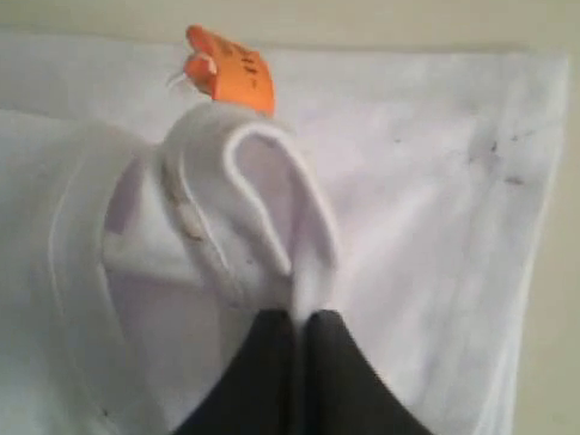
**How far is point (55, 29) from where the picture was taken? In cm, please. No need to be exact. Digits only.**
25

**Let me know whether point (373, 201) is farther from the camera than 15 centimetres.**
Yes.

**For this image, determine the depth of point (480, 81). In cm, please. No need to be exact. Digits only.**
21

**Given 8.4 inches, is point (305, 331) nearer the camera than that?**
Yes.

